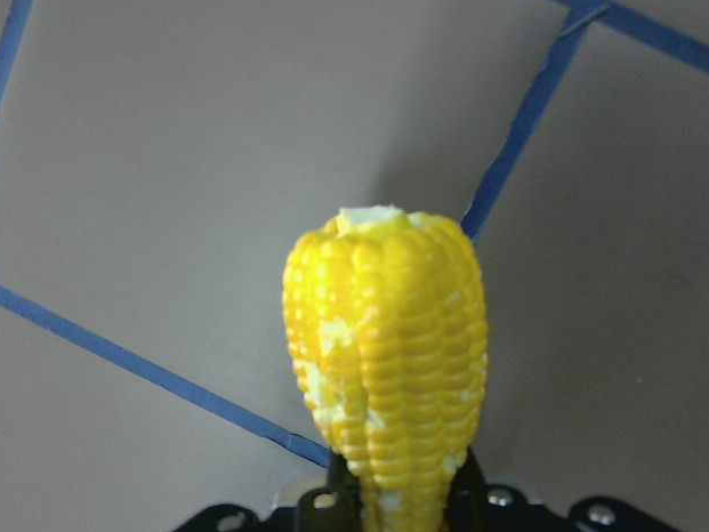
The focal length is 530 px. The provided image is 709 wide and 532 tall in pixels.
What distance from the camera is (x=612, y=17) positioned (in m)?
0.225

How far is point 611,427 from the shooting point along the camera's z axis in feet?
0.816

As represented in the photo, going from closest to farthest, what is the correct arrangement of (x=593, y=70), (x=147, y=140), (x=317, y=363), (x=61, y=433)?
1. (x=317, y=363)
2. (x=593, y=70)
3. (x=147, y=140)
4. (x=61, y=433)

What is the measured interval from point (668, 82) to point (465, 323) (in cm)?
17.9

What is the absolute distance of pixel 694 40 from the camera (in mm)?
223

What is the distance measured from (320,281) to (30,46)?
23.3 cm

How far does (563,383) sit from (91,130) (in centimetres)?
25.7

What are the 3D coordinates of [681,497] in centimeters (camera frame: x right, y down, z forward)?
(15.5, 11.0, 24.9)

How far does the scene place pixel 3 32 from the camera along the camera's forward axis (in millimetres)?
256

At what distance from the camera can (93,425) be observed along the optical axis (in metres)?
0.281

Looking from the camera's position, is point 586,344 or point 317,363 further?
point 586,344

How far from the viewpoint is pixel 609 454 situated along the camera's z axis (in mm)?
251

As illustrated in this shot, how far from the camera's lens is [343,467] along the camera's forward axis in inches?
4.96

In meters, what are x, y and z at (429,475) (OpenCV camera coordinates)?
(0.017, 0.049, 0.123)

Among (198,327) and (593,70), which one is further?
(198,327)

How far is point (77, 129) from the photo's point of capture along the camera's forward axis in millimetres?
259

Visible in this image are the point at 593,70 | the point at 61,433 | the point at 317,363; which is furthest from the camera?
the point at 61,433

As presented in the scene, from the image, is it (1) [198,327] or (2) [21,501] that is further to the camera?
(2) [21,501]

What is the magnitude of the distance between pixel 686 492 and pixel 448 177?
18.7 centimetres

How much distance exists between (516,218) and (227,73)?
5.89 inches

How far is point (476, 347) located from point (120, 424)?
0.745ft

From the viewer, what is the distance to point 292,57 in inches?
9.56

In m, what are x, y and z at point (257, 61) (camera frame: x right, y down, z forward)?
(-0.045, -0.095, 0.245)
